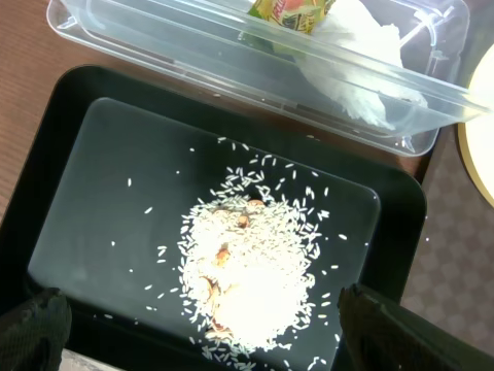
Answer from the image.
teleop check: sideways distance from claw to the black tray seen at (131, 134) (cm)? 5.6 centimetres to the left
